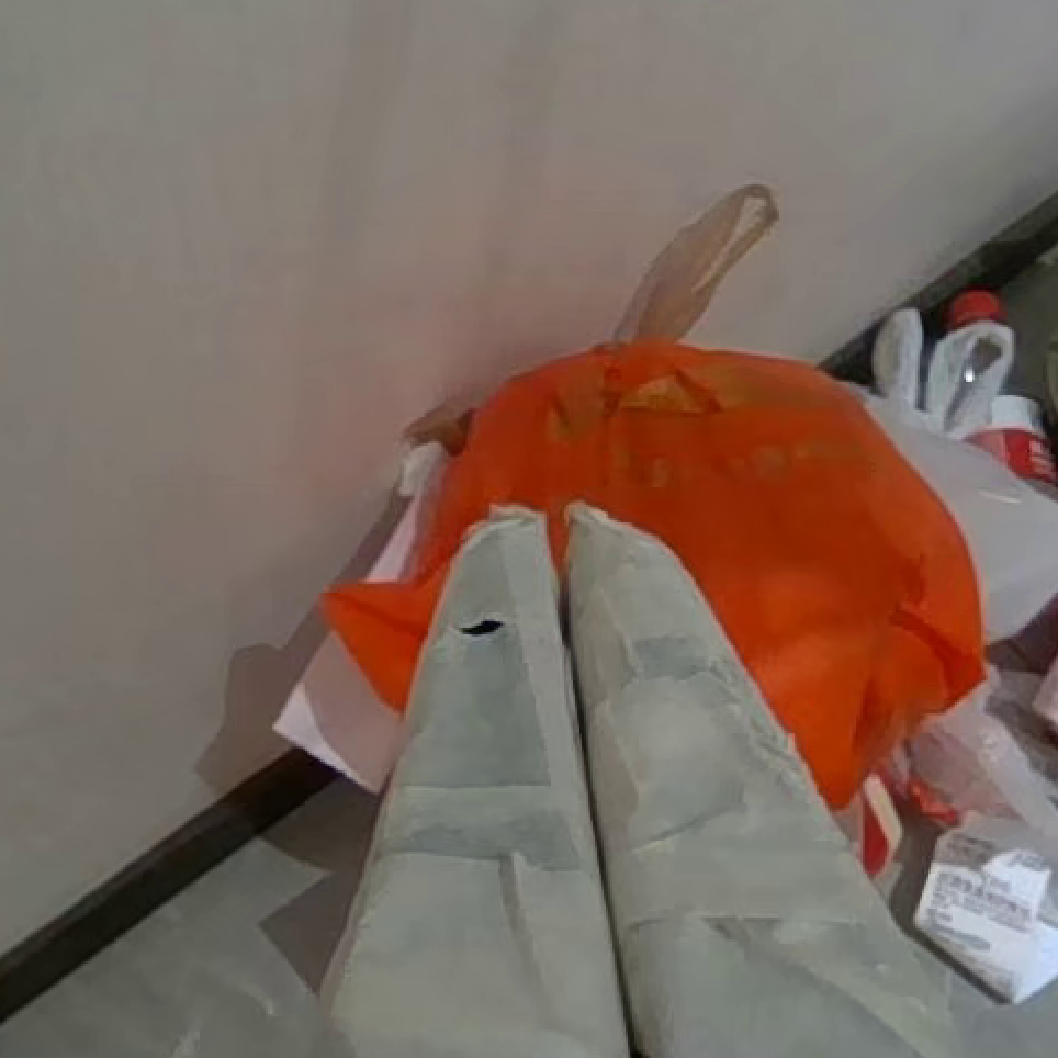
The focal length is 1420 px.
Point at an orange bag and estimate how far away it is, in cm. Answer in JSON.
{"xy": [725, 448], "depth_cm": 53.1}
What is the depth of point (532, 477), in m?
0.54
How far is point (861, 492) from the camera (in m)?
0.52
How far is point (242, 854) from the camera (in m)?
0.78
